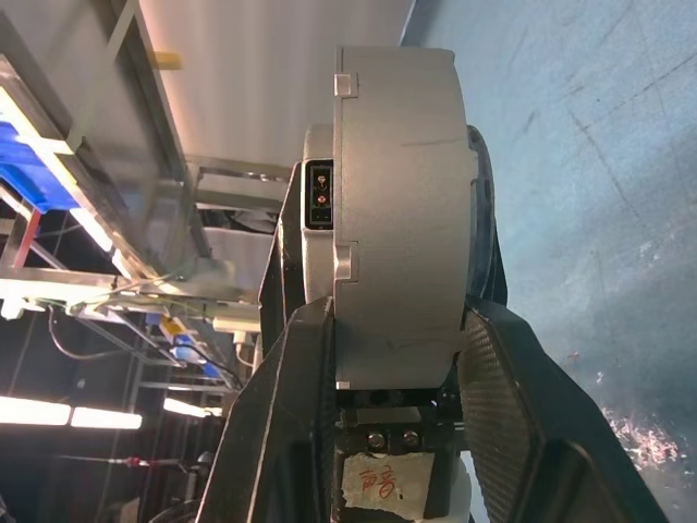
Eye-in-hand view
Between the surface at x=257, y=173 and the cover located at x=400, y=218, the distance is 97 cm.
The camera sees the cover located at x=400, y=218 at a depth of 8 cm.
The camera sees the surface at x=462, y=340 at a depth of 9 cm.
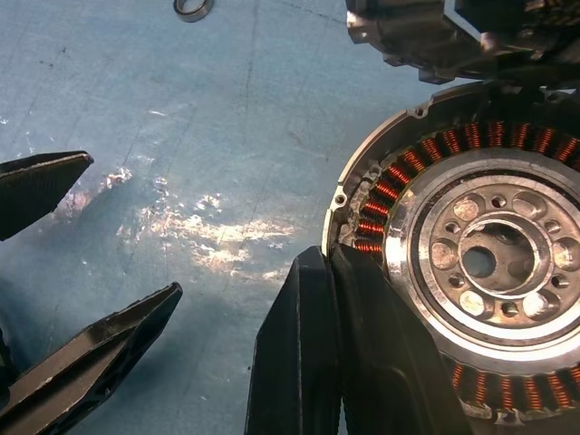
Between the motor housing located at x=480, y=264 and the surface at x=111, y=157, the distance is 17 cm.
The camera sees the motor housing located at x=480, y=264 at a depth of 11 cm.
The camera sees the surface at x=394, y=258 at a depth of 11 cm.
